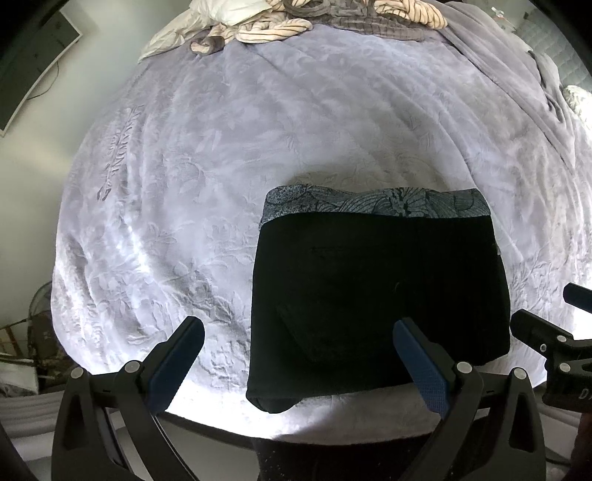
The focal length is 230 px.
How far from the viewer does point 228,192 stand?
262mm

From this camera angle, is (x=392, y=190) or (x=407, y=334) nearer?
(x=407, y=334)

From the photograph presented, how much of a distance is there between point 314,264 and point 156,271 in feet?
0.668

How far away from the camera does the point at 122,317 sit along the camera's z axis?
241mm

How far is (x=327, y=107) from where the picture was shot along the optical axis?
0.281 m

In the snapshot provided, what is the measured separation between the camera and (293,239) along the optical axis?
0.186 metres

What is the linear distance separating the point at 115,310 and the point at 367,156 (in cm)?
40.3

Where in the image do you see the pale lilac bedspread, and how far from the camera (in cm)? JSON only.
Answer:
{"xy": [258, 147], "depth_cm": 27.4}

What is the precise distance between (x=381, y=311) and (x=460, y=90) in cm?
46.5

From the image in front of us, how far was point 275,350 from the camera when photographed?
0.163m

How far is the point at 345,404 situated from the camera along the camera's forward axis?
219 mm

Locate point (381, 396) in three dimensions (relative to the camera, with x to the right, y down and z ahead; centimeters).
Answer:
(9.8, 17.1, 21.6)

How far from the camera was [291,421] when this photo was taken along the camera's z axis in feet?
0.712

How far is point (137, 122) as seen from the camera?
31.0cm

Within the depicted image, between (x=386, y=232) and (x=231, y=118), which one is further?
(x=231, y=118)

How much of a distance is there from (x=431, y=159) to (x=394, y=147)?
0.055m

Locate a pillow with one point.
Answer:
(231, 11)

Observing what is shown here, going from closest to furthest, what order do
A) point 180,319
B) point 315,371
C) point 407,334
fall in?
1. point 407,334
2. point 315,371
3. point 180,319

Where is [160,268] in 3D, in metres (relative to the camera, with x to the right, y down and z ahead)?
(-0.171, 0.023, 0.248)
